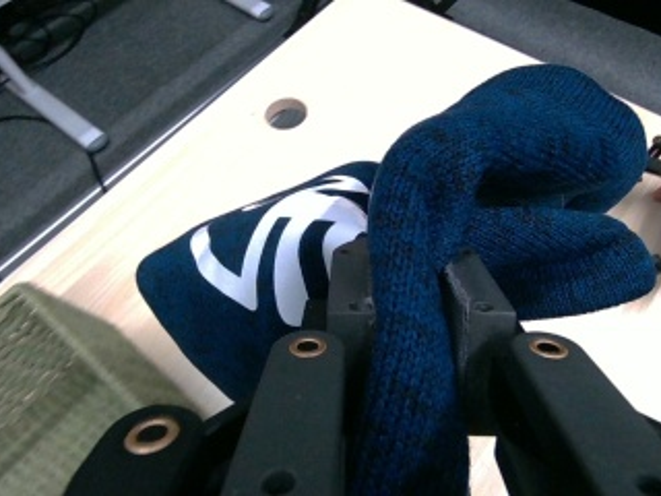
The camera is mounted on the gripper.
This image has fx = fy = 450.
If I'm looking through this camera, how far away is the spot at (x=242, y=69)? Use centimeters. 157.5 cm
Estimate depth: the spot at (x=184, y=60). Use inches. 63.5 in
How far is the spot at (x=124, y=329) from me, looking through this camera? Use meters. 0.432 m
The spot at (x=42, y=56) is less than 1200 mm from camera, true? no
